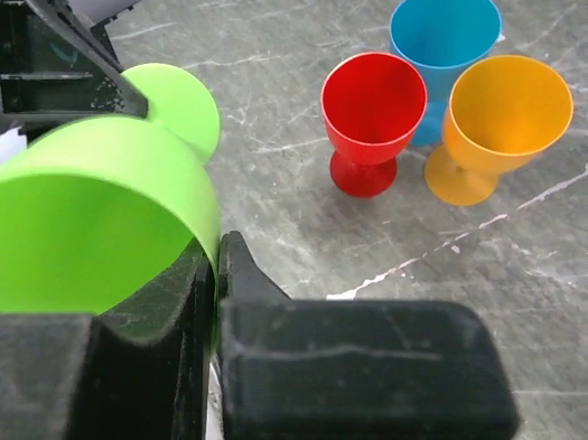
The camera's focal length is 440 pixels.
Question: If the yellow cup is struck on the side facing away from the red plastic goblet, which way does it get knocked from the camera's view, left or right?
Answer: left

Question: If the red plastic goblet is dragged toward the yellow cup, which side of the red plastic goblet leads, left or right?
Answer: right

